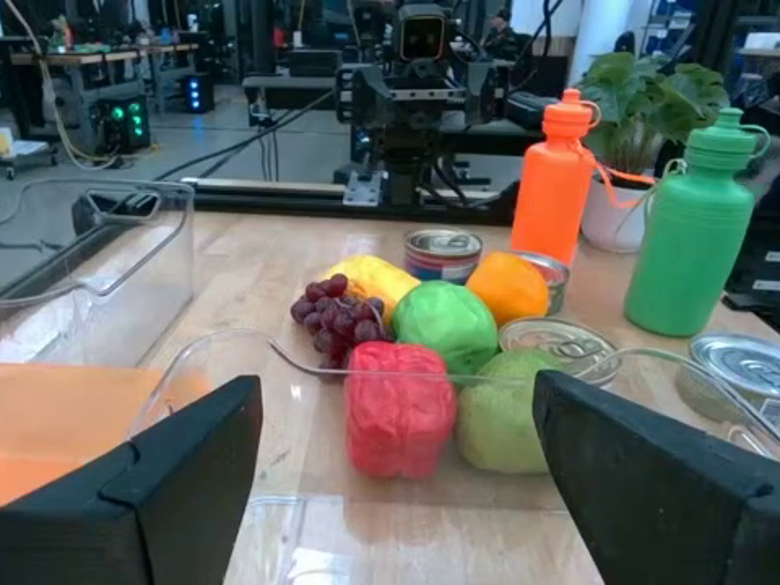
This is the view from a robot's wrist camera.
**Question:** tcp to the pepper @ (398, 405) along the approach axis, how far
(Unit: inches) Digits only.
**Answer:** 6

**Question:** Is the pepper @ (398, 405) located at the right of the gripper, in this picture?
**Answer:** yes

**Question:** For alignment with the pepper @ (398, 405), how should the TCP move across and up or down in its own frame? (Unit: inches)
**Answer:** right 1 / down 4

